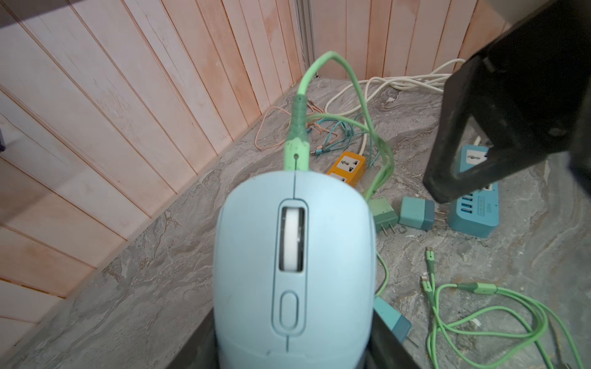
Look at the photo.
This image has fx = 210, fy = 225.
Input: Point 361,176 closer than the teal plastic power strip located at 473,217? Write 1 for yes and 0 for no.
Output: 0
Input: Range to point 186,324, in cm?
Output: 31.1 cm
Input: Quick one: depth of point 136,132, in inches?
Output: 16.6 in
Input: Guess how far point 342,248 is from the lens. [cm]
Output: 6.3 cm
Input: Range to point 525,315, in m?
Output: 0.242 m
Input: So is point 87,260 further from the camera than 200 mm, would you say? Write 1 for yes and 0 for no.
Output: 1
